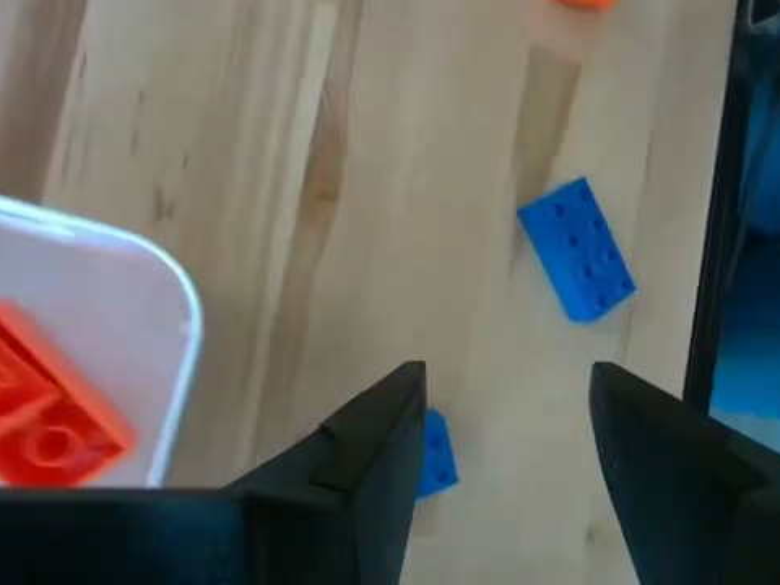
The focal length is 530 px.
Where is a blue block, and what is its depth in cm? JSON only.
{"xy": [564, 221], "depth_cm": 24.4}
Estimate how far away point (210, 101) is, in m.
0.205
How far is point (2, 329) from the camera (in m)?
0.165
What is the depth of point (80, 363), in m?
0.188
